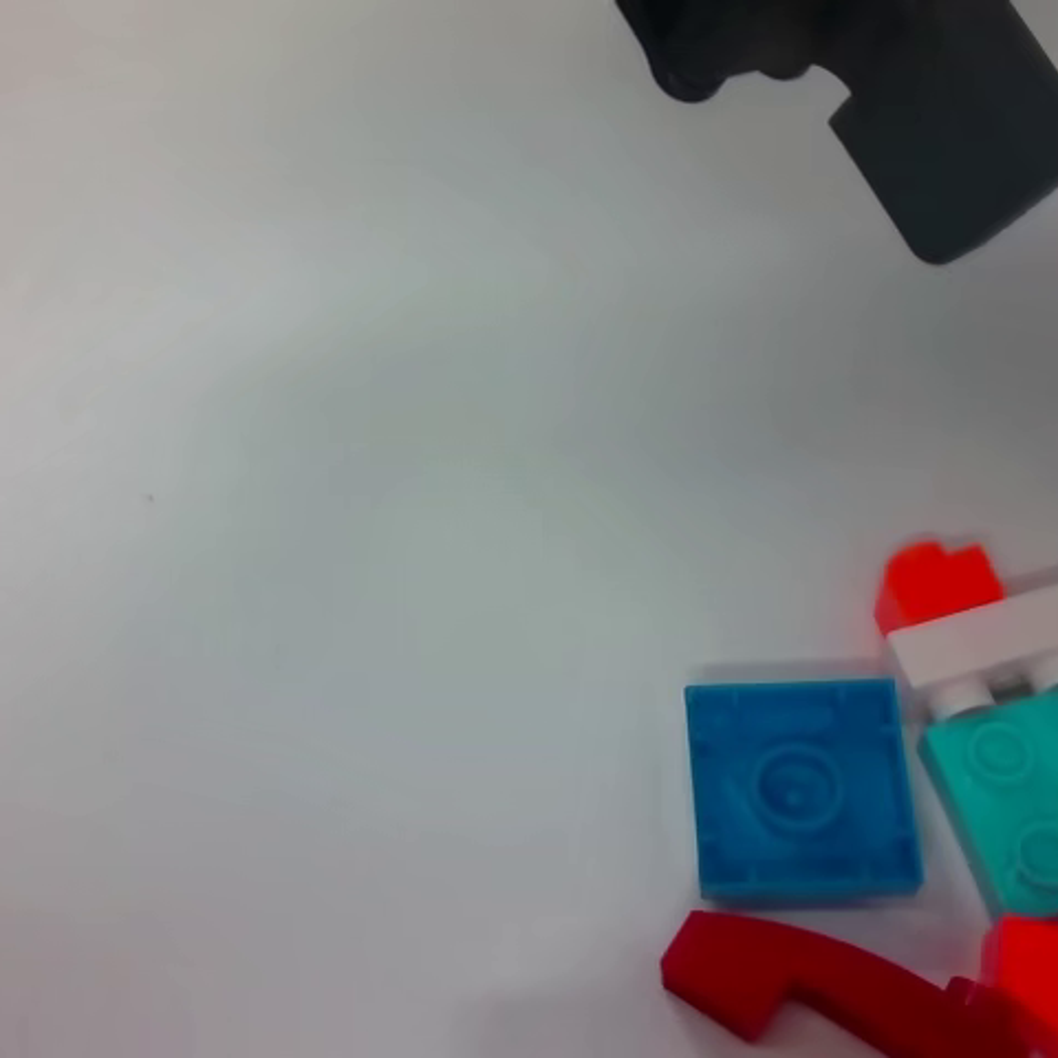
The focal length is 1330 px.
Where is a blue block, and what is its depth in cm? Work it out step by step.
Location: (807, 790)
Edge pixels: (795, 681), (813, 905)
Size in the image = √((813 - 795)² + (905 - 681)²) = 225 px
True size ≈ 3.4 cm
Depth = focal length × true size / size in the image = 1330 × 3.4 / 225 = 20.1 cm
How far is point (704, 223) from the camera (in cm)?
26.8
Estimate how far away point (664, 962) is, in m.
0.197
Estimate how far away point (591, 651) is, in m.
0.232
